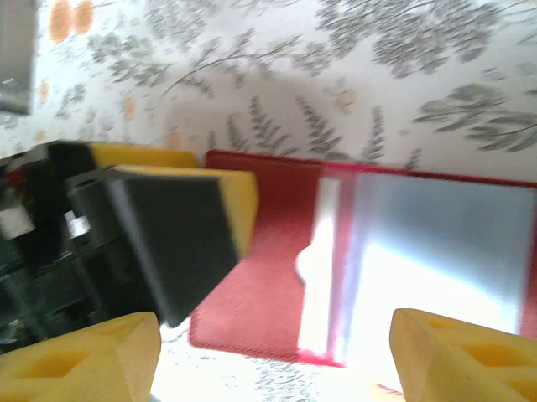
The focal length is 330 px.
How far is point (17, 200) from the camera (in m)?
0.119
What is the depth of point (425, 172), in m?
0.146
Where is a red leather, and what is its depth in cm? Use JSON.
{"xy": [250, 314], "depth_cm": 18.8}
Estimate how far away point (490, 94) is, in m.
0.132
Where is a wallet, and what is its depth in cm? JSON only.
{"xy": [357, 242], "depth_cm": 16.4}
